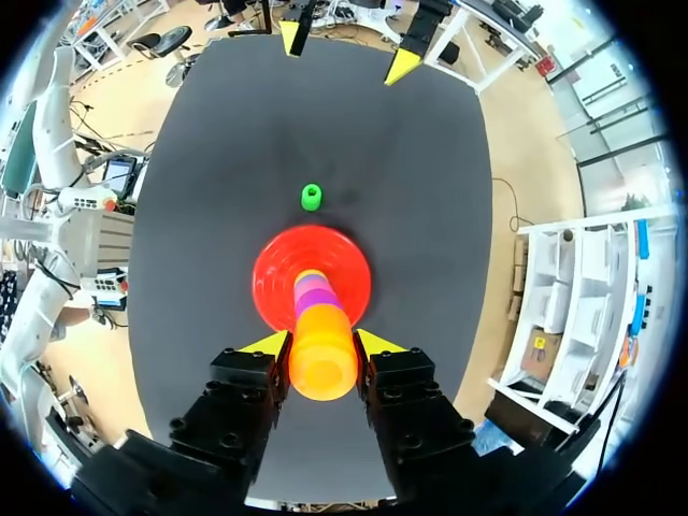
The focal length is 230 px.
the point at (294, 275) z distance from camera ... 31.0 centimeters
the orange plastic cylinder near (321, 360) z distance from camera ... 7.2 centimeters
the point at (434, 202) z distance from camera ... 36.1 centimeters
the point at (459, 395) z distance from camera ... 113.1 centimeters
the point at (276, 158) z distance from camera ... 33.3 centimeters
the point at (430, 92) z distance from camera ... 36.9 centimeters
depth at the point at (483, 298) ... 37.1 centimeters
